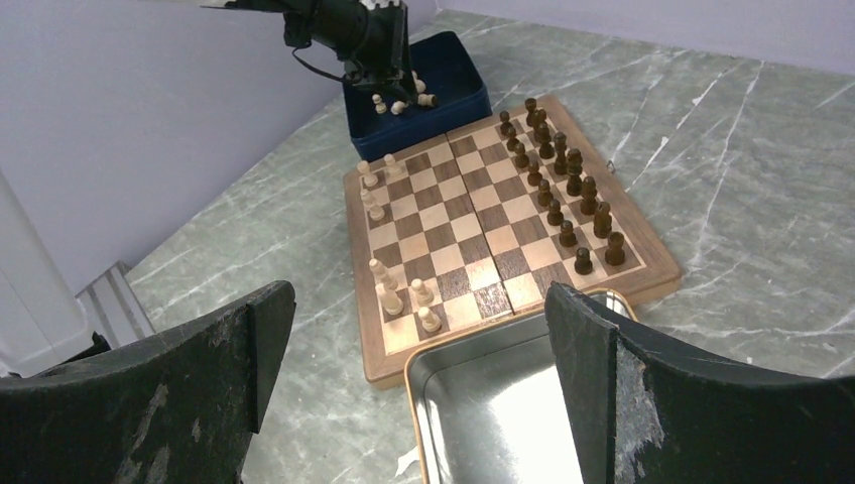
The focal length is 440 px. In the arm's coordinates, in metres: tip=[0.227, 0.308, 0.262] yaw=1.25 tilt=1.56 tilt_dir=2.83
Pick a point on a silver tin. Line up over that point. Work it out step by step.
Silver tin: at (494, 404)
Going straight down, the gripper lands at: (520, 462)
Error right in the image ≈ -0.017 m
Error up in the image ≈ 0.045 m
Image right, in the arm's axes = (cos(yaw), sin(yaw)) = (cos(1.25), sin(1.25)) = (0.315, 0.949)
Image up, in the arm's axes = (-sin(yaw), cos(yaw)) = (-0.949, 0.315)
Move = error right × image right + error up × image up = -0.017 × (0.315, 0.949) + 0.045 × (-0.949, 0.315) = (-0.048, -0.002) m
Target = tip + move = (0.227, 0.308) + (-0.048, -0.002) = (0.179, 0.306) m
Length of the move = √((-0.048)² + (-0.002)²) = 0.048 m
Lined up already (within 0.02 m)? 0.048 ≥ 0.02, so no
